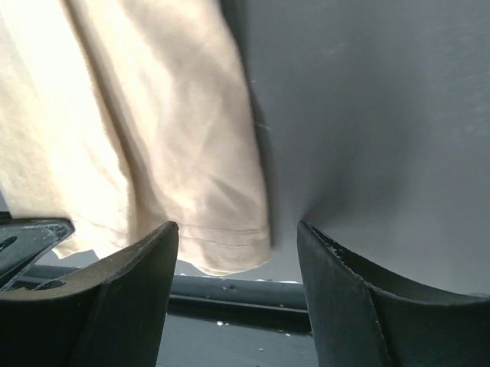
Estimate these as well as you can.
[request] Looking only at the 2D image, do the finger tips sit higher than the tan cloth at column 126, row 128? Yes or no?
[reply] No.
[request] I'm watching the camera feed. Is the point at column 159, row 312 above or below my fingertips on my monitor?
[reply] Below.
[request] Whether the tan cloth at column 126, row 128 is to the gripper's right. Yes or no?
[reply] no
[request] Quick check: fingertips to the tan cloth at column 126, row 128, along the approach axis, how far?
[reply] About 0.050 metres.
